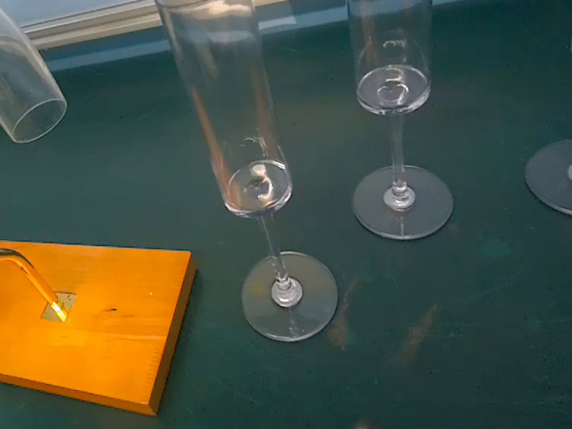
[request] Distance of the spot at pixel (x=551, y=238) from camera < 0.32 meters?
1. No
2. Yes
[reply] 1.
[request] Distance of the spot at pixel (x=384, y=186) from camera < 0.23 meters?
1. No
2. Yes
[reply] 1.
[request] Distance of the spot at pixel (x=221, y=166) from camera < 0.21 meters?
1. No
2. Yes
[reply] 1.
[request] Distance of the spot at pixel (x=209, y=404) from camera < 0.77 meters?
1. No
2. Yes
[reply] 2.
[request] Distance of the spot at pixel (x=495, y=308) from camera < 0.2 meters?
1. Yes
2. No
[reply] 2.
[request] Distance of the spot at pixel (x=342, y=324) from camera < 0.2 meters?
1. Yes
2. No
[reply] 2.
